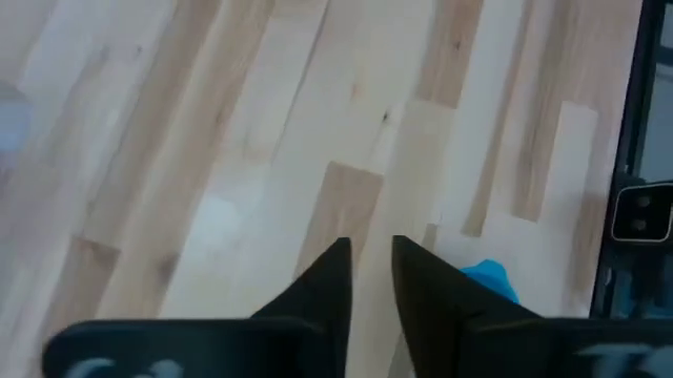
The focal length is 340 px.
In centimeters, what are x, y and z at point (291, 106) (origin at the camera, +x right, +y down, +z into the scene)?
(-4.0, -7.2, 28.5)

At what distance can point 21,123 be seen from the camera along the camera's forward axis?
0.896 feet

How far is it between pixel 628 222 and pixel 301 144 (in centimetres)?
26.1

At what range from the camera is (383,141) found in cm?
28.4

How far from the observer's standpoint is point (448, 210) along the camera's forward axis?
0.911 ft

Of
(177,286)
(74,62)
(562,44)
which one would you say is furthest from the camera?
(562,44)

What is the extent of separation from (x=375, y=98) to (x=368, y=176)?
2.70 inches

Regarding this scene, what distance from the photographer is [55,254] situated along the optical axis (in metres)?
0.259

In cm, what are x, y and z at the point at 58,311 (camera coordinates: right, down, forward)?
(-21.2, 8.9, 25.3)

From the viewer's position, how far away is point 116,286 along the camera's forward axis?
0.846 ft

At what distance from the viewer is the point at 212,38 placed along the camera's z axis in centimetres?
29.1

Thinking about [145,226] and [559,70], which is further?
[559,70]

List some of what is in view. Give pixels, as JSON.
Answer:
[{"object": "light blue cup", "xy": [486, 278]}]

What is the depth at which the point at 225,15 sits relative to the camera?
29.5 centimetres

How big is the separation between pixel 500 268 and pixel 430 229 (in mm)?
59

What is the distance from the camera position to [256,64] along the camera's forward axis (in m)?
0.289

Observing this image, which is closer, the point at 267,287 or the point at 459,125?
the point at 267,287

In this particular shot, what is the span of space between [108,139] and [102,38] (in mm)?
90
